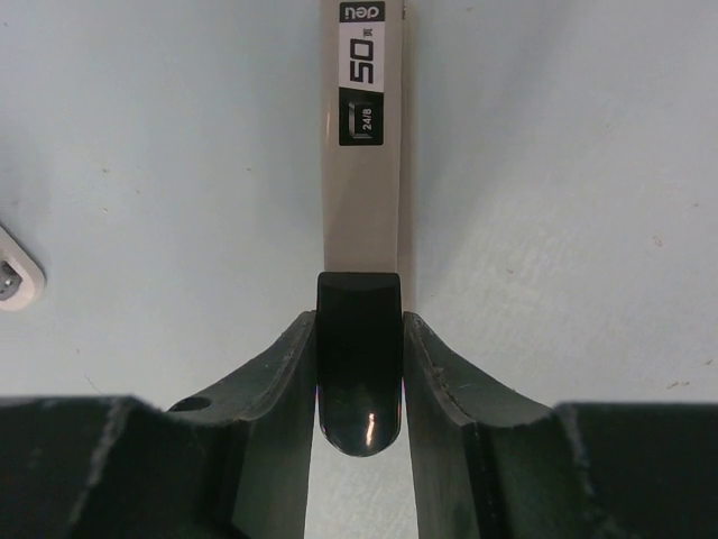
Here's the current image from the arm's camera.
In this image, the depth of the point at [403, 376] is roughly 9 cm.
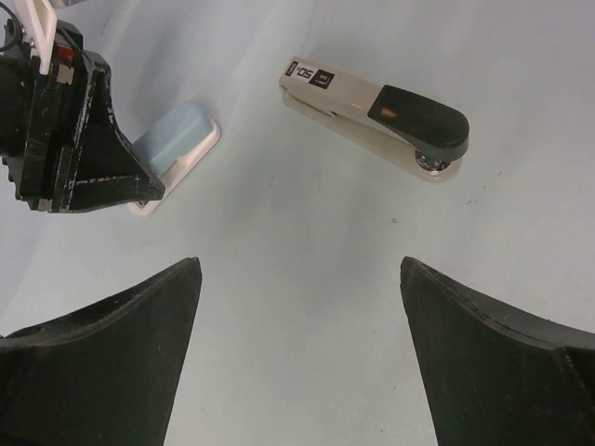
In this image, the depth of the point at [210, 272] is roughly 31 cm.
